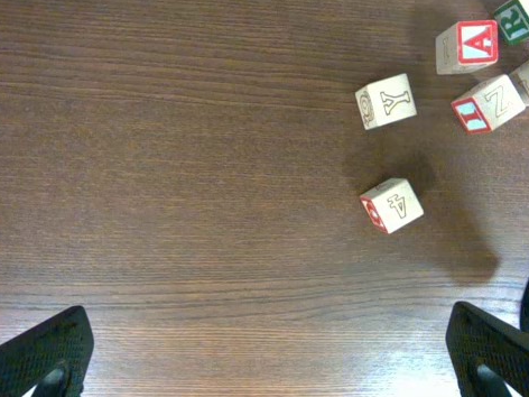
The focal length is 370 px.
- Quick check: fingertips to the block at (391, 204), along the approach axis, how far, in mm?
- The forward distance from the fingertips along the tool axis to the block at (391, 204) is 163 mm.
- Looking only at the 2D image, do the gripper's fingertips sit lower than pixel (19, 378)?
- Nope.
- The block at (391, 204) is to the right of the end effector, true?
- Yep
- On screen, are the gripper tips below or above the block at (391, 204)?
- In the picture, the gripper tips are below the block at (391, 204).
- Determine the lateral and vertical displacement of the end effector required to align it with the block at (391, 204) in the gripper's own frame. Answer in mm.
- In gripper coordinates, pointing the fingers straight at the block at (391, 204) calls for a shift of 87 mm right and 49 mm down.
